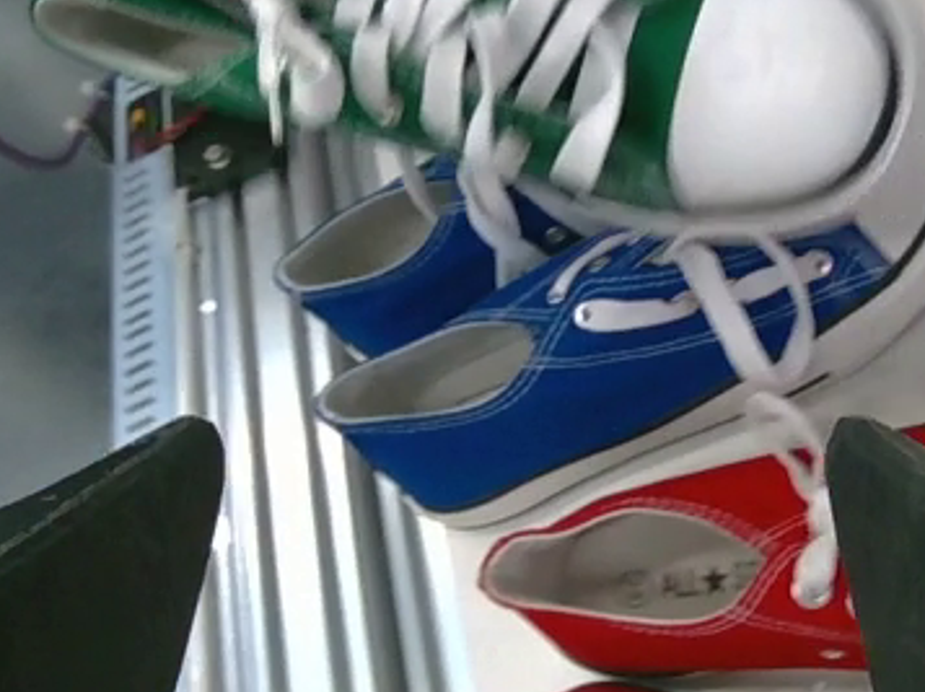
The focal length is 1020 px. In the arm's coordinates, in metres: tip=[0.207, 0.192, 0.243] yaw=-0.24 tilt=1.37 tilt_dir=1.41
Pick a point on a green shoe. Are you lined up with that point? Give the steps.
Green shoe: pixel (550, 14)
Going straight down, the gripper lands at: (745, 630)
Offset right in the picture: about -0.012 m
Offset up in the picture: about 0.127 m
Picture right, in the arm's axes = (cos(yaw), sin(yaw)) = (cos(-0.24), sin(-0.24)) = (0.971, -0.238)
Picture up, in the arm's axes = (-sin(yaw), cos(yaw)) = (0.238, 0.971)
Move = offset right * picture right + offset up * picture up = -0.012 * (0.971, -0.238) + 0.127 * (0.238, 0.971) = (0.019, 0.126) m
Goal = tip + move = (0.207, 0.192) + (0.019, 0.126) = (0.226, 0.318) m
Length of the move = sqrt(0.019^2 + 0.126^2) = 0.127 m
Lined up (within 0.02 m)? 0.127 >= 0.02, so no
